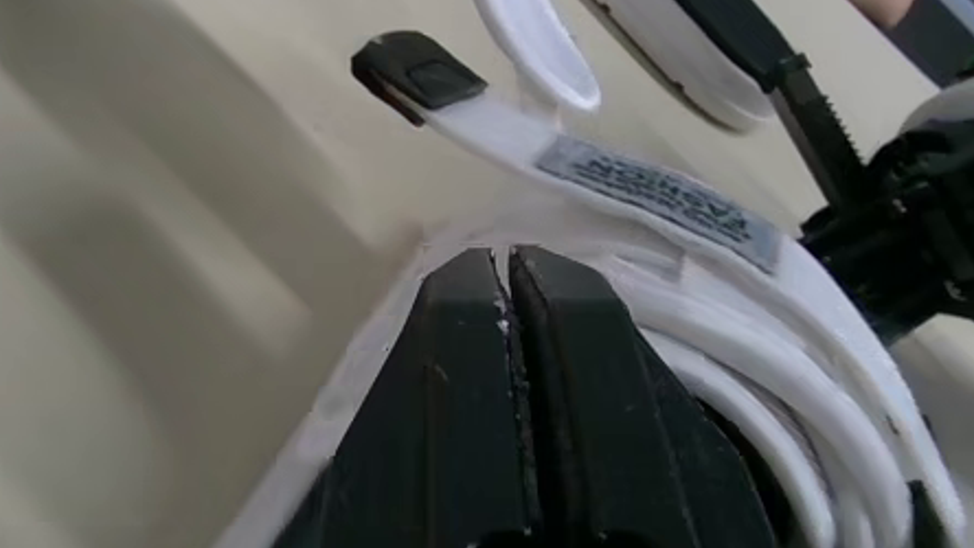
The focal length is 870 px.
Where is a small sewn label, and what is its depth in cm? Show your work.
Position in the image: (646, 187)
Endpoints: (551, 146), (777, 247)
Size in pixels = √((777 − 551)² + (247 − 146)²) = 248 px
Real size ≈ 3.6 cm
Depth = focal length × real size / size in pixels = 870 × 3.6 / 248 = 12.6 cm
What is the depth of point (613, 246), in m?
0.123
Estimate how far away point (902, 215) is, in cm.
21.0
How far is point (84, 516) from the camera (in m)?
0.122
